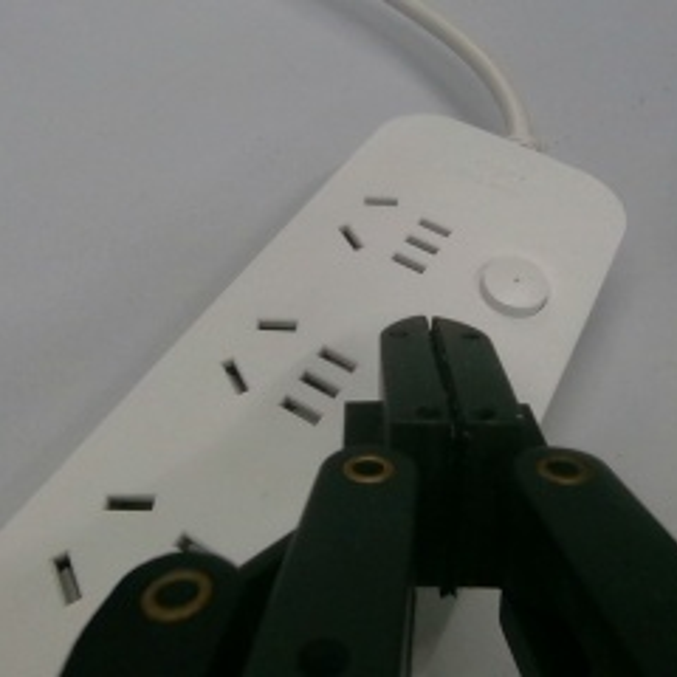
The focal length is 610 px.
Prompt: Measure the width of the round button at (514, 283) from the image. Use cm.
Response: 1.5

Prompt: Where along the depth axis is the round button at (514, 283), counting from the camera? Use cm.
Response: 12.7

Prompt: What depth would a depth sensor at the camera report for the white plastic power strip at (455, 229)? Use cm.
Response: 13.7

